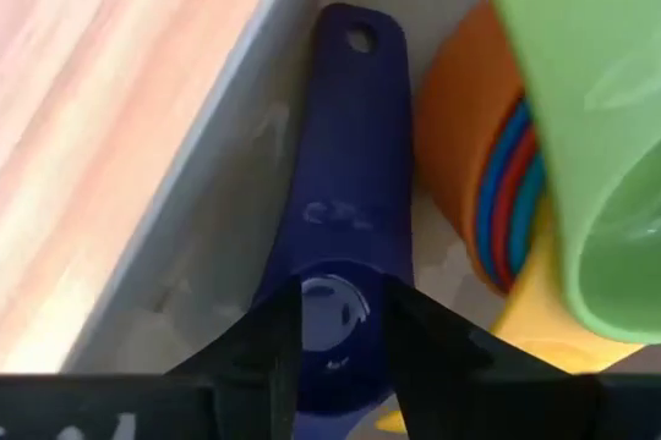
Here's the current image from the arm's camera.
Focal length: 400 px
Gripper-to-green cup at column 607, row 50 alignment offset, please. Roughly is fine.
4 cm right, 6 cm up

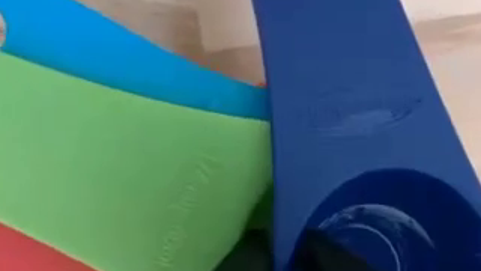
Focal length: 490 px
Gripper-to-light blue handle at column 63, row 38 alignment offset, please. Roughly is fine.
5 cm left, 4 cm up

